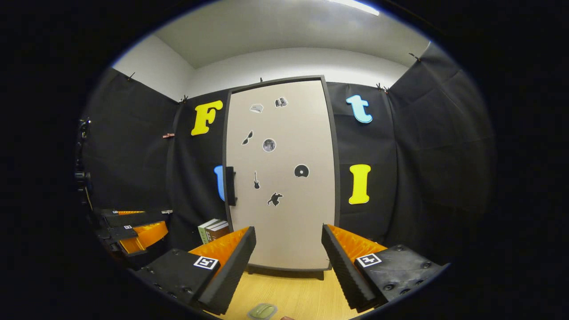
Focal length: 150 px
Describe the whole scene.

A pale door-like panel with a dark frame and several black-and-white stickers stands in front of black fabric-covered walls. Yellow and blue letter shapes are on the black fabric on either side of it. Two black and orange gripper jaws reach in from the bottom, above a light wood-coloured floor.

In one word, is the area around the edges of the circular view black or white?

Black

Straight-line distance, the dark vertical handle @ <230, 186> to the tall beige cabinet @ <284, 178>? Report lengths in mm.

189 mm

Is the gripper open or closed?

The gripper is open, with a wide gap between its two jaws.

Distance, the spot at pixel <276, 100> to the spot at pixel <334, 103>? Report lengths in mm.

746 mm

